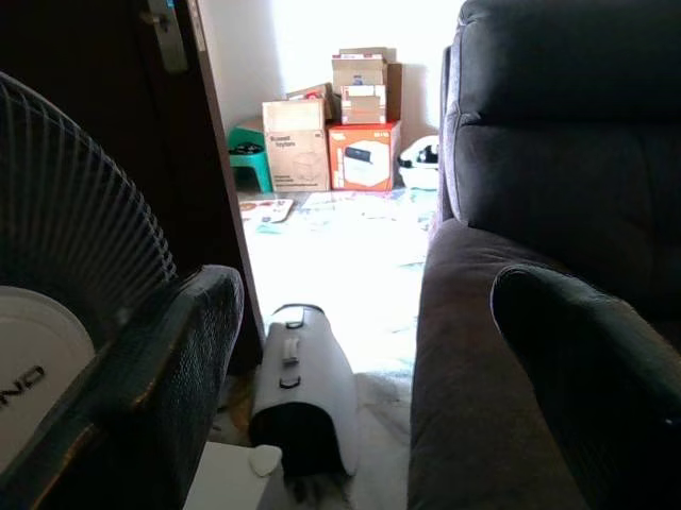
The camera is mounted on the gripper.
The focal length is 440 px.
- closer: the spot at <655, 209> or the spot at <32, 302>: spot at <32, 302>
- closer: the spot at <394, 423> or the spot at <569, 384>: spot at <569, 384>
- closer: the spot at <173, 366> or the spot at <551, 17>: spot at <173, 366>
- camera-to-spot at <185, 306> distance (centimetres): 7.2
